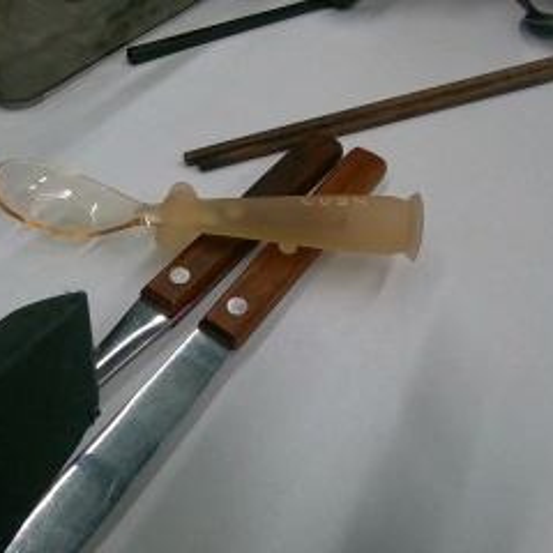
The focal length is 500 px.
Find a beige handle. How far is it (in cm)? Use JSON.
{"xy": [346, 224], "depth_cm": 14.6}
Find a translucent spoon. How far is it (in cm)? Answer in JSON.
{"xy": [49, 197], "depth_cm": 15.2}
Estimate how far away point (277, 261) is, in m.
0.154
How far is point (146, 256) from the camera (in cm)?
16.2
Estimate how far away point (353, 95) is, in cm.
23.3
